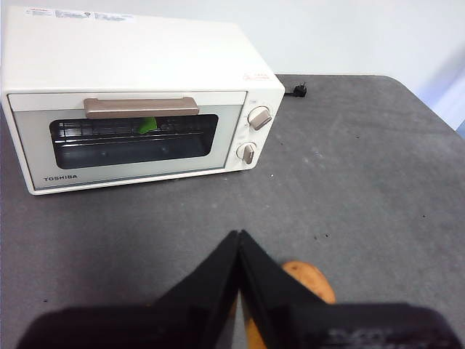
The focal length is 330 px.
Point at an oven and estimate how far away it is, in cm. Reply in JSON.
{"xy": [139, 102], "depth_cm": 40.9}
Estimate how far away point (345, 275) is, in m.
0.54
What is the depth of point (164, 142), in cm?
53.4
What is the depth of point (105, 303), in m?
0.42
